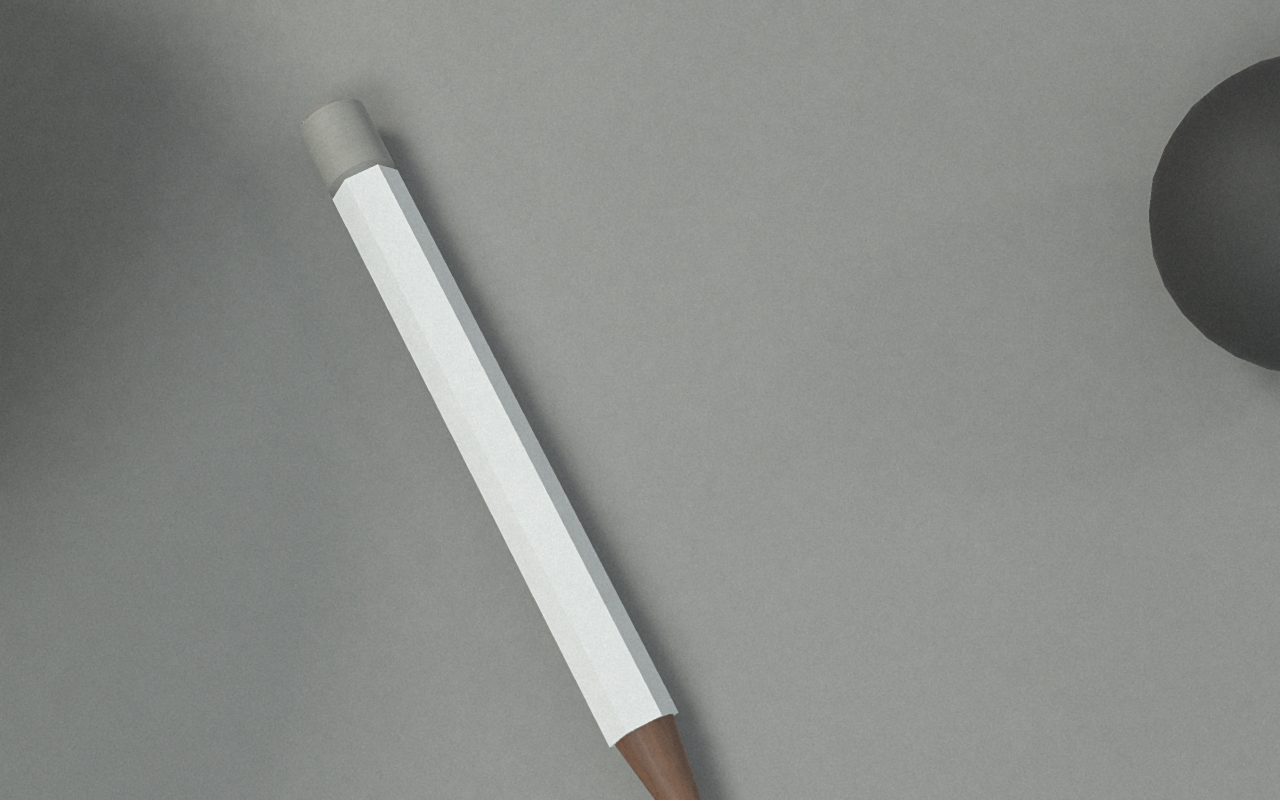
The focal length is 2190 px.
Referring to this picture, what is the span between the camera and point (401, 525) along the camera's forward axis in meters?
0.30

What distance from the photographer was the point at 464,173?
315mm

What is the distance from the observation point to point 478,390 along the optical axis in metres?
0.29

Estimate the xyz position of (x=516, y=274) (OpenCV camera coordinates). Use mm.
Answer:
(-18, -18, 310)

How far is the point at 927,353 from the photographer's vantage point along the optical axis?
30.7 centimetres

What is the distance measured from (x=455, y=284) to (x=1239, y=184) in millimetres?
106

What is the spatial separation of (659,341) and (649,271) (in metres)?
0.01

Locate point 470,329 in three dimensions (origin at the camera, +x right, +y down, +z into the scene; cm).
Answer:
(-2.3, -1.0, 29.9)

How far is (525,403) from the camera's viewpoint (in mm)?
304

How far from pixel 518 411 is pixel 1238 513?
10.0 cm

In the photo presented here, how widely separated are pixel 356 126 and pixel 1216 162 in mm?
117

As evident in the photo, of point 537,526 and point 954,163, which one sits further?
point 954,163

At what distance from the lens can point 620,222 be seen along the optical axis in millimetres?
313

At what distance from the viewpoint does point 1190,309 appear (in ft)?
0.95

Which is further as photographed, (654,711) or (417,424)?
(417,424)

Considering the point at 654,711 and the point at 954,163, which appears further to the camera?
the point at 954,163

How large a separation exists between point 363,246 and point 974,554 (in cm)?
9.4

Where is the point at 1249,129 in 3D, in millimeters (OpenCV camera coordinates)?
(77, -34, 276)

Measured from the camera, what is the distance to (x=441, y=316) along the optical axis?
298mm

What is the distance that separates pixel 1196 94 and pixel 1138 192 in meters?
0.02

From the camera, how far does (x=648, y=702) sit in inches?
11.09
